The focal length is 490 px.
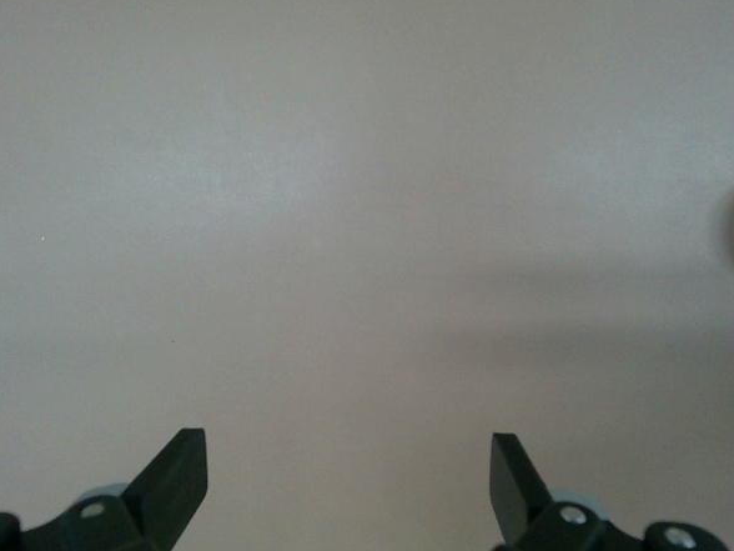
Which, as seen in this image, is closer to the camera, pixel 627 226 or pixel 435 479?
pixel 627 226

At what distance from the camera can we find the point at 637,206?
575 millimetres

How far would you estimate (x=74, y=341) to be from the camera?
0.62 m

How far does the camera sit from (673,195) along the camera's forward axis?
0.57 metres

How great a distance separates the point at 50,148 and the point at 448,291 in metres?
0.52

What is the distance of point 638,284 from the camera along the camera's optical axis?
1.914 feet

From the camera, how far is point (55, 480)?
25.33 inches

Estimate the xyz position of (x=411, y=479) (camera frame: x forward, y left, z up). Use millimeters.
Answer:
(621, -58, -263)

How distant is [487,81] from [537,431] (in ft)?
1.43

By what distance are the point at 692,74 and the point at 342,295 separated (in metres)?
0.49

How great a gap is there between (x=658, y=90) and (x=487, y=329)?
348 mm

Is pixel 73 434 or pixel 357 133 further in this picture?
pixel 73 434

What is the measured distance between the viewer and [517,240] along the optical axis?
58.5 centimetres

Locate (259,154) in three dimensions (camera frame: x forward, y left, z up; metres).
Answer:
(0.588, 0.130, 0.146)

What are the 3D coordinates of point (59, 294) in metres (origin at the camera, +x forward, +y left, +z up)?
(0.617, 0.389, -0.024)

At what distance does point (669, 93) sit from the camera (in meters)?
0.56

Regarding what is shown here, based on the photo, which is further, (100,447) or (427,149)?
(100,447)

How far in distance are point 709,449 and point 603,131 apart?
423 mm

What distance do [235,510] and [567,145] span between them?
625mm

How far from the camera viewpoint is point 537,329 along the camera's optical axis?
59.4 centimetres

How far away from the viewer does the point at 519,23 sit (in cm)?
56.0
